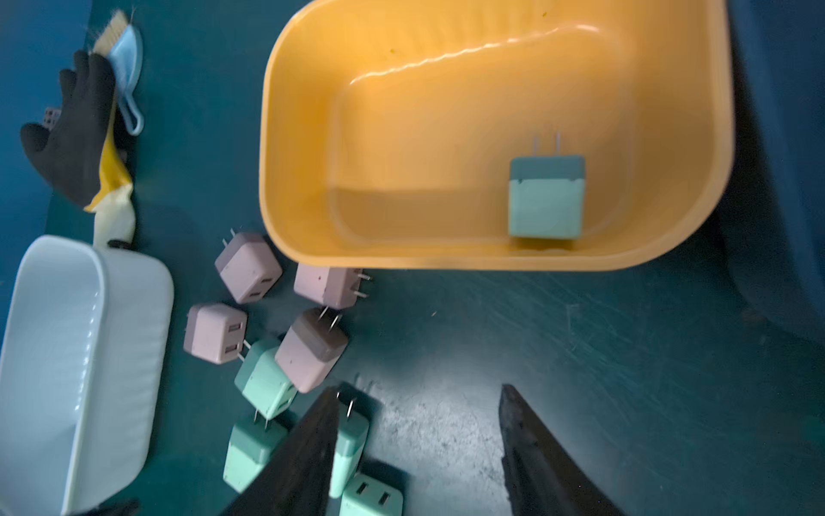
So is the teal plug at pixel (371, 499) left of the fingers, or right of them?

Left.

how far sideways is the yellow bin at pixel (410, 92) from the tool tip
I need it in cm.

Left: 0.7 cm.

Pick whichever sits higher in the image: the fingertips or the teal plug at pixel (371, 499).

The fingertips.

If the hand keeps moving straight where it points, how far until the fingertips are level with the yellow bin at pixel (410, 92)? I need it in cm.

19.3 cm.

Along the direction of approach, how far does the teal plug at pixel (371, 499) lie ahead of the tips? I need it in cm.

4.5 cm.

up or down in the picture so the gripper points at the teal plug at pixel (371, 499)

Down.

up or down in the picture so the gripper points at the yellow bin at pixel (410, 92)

Up.

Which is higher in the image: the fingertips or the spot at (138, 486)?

The fingertips.

